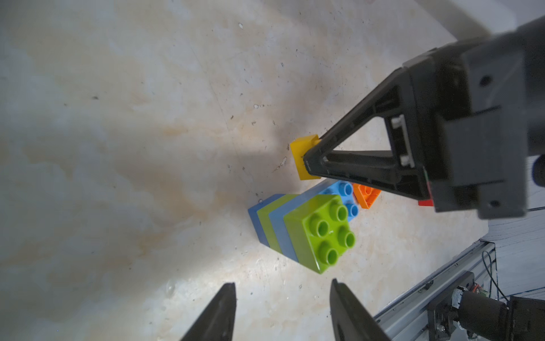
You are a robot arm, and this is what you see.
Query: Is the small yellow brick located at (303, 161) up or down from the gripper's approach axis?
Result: Up.
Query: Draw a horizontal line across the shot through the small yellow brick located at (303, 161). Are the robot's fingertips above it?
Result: No.
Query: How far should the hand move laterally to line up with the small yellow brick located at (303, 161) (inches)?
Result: Right 0.7 in.
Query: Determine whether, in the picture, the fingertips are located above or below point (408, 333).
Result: Above.
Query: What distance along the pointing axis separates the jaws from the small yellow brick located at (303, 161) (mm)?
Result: 73 mm.
